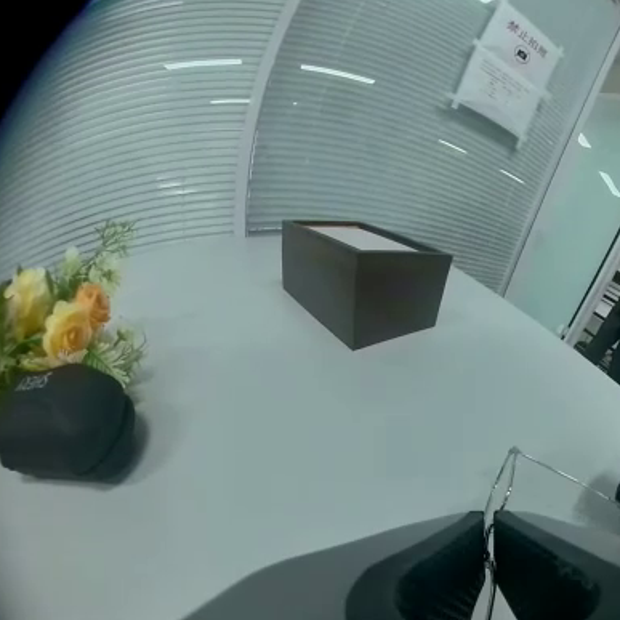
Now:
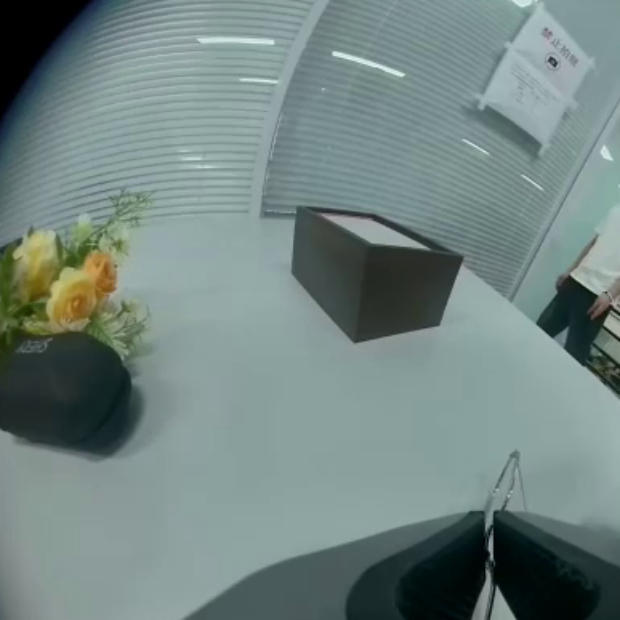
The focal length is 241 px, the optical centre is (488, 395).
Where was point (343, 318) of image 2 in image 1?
[339, 327]
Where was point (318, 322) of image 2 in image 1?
[313, 334]
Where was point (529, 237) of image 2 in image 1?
[515, 232]
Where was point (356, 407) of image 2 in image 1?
[360, 413]
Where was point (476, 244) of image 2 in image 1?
[463, 243]
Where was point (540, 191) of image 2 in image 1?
[521, 184]
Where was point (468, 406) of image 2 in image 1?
[470, 402]
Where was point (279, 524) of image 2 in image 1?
[295, 534]
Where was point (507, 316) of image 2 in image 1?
[500, 311]
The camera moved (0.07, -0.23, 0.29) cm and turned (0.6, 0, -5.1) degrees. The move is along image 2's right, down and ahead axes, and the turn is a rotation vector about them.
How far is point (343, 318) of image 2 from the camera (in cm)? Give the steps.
Match in image 1: (339, 327)
Lens distortion: too large to triangulate
Estimated depth ≈ 21.7 cm
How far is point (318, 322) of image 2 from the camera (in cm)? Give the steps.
Match in image 1: (313, 334)
Lens distortion: too large to triangulate
Estimated depth ≈ 22.0 cm
